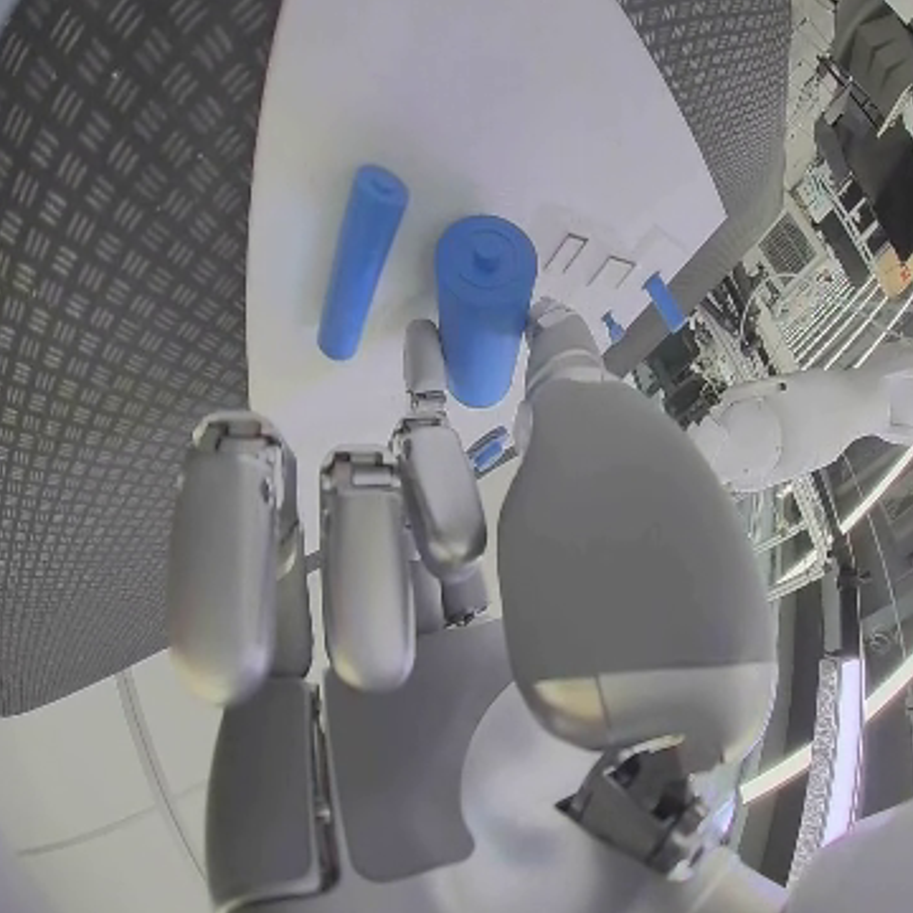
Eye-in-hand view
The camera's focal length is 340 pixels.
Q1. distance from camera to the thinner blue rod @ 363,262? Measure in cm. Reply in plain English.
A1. The camera sees the thinner blue rod @ 363,262 at a depth of 8.0 centimetres.

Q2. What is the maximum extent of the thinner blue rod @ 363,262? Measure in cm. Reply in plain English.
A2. The object referred to as the thinner blue rod @ 363,262 is roughly 4.8 centimetres long.

